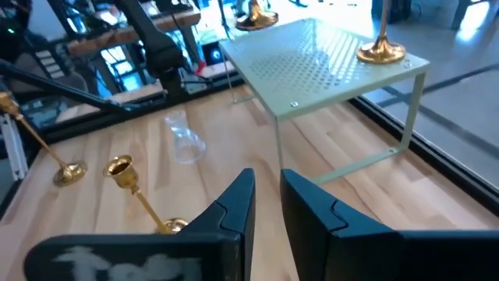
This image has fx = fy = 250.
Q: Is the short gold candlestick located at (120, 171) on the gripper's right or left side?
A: left
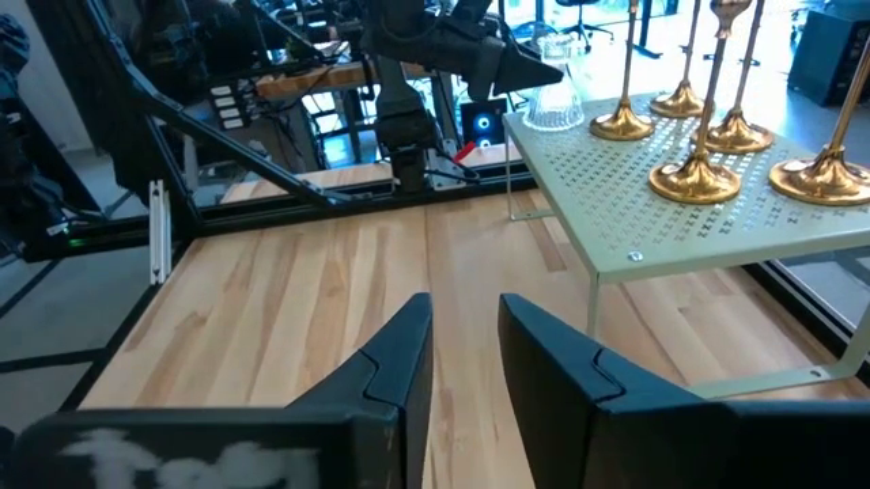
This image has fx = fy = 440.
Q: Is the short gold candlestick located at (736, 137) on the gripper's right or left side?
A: right
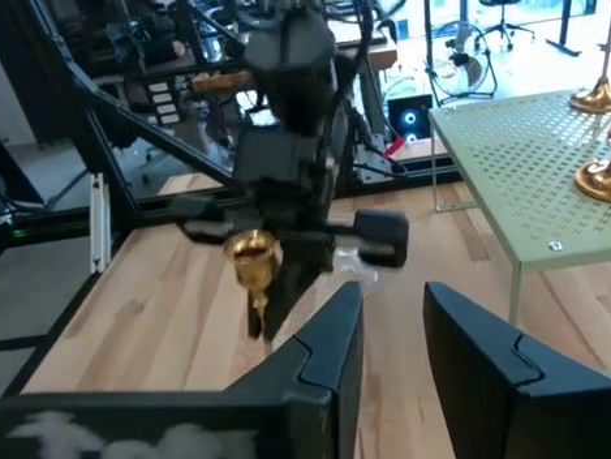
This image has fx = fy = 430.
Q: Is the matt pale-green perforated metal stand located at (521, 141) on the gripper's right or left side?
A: right
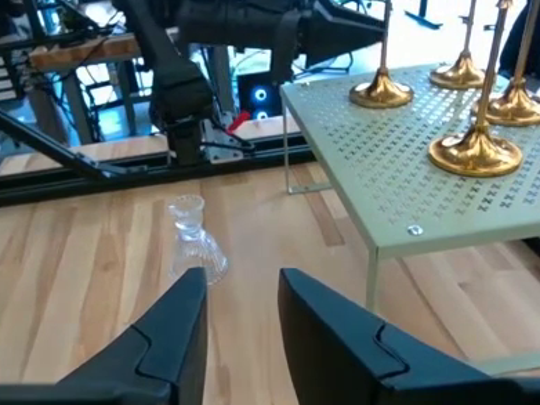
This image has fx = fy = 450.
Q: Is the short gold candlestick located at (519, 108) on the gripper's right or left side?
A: right
